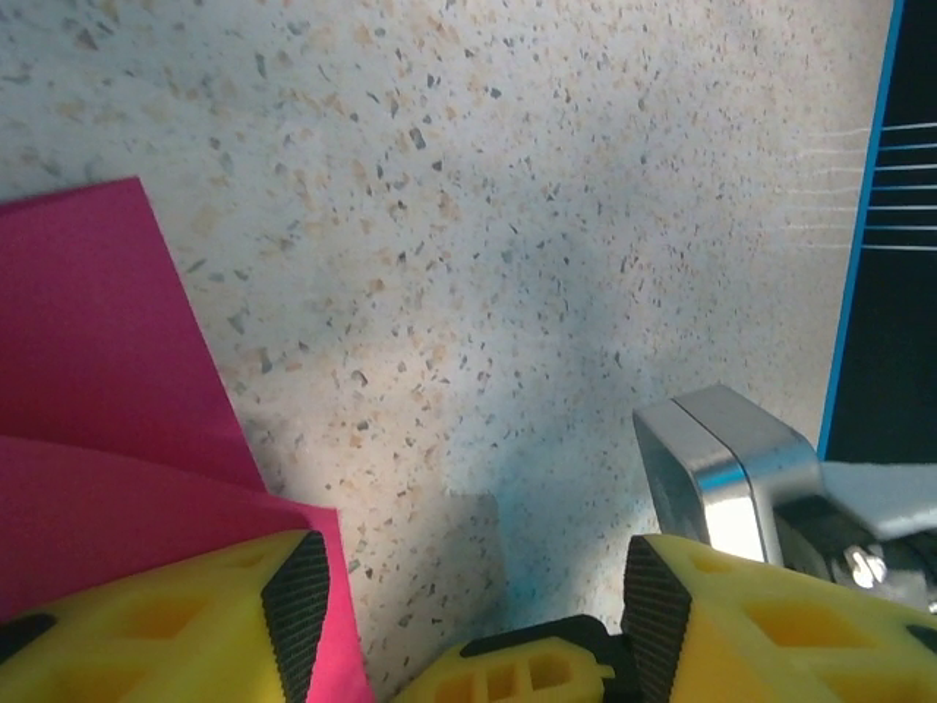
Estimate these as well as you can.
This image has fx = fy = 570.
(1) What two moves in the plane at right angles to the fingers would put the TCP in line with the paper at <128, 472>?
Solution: left: 0.047 m, up: 0.024 m
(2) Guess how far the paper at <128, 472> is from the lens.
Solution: 0.076 m
